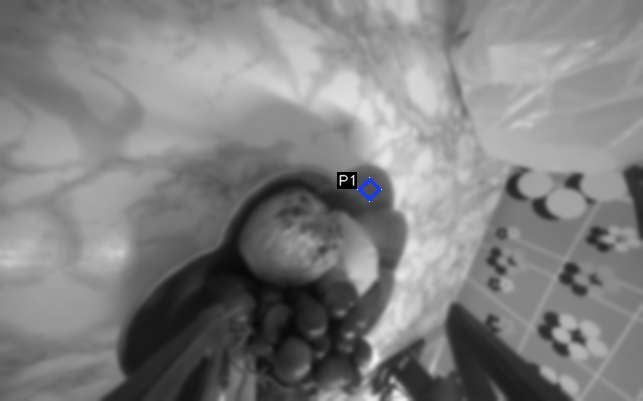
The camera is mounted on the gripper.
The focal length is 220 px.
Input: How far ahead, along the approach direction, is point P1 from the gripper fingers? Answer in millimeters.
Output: Close to 129 mm.
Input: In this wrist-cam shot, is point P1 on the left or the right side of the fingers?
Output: I'd say right.
